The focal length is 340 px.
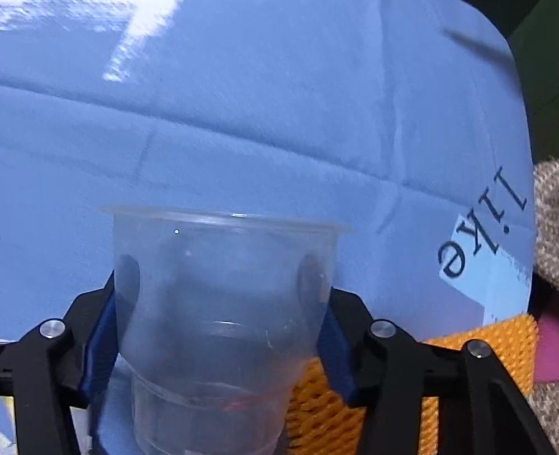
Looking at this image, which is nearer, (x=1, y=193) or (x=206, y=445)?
(x=206, y=445)

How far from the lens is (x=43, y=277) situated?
143 mm

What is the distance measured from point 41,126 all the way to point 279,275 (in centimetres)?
16.5

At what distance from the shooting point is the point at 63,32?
0.164 meters

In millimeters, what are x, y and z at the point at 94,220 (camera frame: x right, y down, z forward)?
(-91, -2, 152)

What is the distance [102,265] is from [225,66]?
0.126 m

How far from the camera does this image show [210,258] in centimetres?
7.5

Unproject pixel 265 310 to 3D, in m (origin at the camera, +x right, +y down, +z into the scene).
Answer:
(-0.003, 0.020, 0.081)

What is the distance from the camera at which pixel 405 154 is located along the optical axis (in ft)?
0.599

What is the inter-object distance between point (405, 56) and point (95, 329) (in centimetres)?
22.4

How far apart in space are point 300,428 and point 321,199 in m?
0.109

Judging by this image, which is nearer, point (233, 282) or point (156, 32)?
point (233, 282)

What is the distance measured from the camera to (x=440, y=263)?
6.91 inches

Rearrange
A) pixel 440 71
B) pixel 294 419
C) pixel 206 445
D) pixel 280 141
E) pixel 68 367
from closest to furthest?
pixel 68 367, pixel 206 445, pixel 294 419, pixel 280 141, pixel 440 71

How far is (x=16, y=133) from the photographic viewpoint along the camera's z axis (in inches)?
5.92

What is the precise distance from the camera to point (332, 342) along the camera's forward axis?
8.8 cm

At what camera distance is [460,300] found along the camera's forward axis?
17.4cm
